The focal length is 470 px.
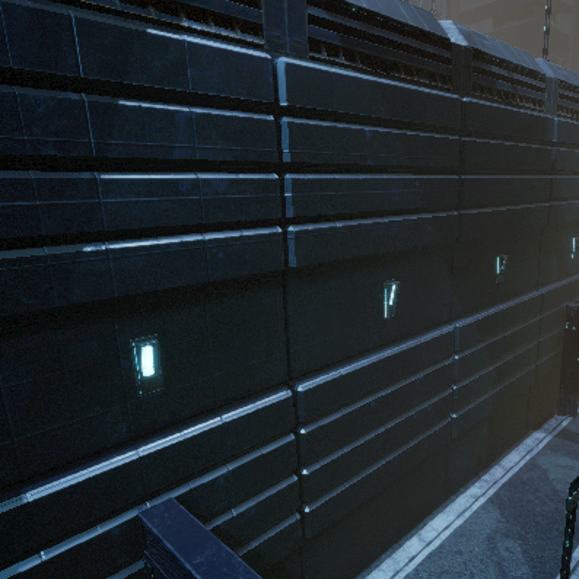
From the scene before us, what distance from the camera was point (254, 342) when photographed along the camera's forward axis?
8.68 m

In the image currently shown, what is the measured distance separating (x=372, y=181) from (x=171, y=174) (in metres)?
4.51

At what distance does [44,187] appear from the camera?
20.1ft

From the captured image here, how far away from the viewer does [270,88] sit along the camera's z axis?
8103mm

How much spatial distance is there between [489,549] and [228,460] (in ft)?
28.1

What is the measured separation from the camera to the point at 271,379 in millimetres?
9036

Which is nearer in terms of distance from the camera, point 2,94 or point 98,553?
point 2,94

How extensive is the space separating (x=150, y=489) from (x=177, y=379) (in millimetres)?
1755

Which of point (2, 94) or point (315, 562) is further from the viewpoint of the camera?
point (315, 562)

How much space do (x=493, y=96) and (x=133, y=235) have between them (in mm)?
11654

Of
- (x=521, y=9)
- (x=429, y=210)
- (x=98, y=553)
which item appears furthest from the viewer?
(x=521, y=9)

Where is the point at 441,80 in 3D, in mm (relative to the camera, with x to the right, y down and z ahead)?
(3977, -5354, 12215)

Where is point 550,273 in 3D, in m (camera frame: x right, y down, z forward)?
(10.16, -0.58, 17.42)

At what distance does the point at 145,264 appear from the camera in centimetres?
701

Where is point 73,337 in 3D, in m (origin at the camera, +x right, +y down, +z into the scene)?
(-2.96, 0.70, 6.69)

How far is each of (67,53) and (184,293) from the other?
348 cm

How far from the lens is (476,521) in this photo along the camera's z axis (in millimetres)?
13186

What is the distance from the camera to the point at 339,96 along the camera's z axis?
9.11m

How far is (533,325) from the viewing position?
16.4 metres

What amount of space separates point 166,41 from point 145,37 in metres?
0.31

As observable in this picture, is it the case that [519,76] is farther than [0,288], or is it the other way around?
[519,76]

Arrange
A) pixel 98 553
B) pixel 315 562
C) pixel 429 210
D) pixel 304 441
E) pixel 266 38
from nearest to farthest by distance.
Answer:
pixel 98 553, pixel 266 38, pixel 304 441, pixel 315 562, pixel 429 210

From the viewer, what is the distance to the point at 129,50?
6617 mm
